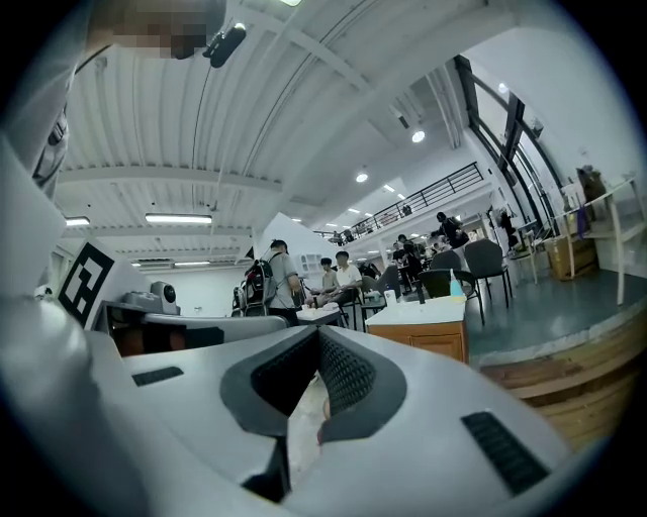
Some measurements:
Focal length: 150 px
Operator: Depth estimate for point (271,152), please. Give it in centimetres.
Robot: In this image, the depth of point (271,152) is roughly 180.5 centimetres.
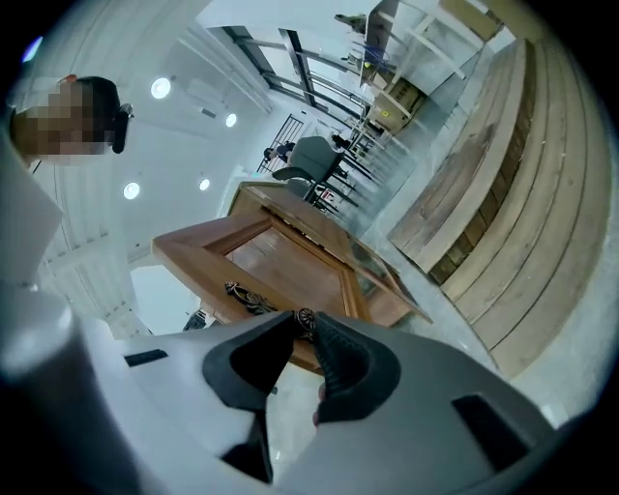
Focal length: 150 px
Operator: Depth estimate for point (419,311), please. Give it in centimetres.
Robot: In this image, the depth of point (419,311) is roughly 37.0 centimetres.
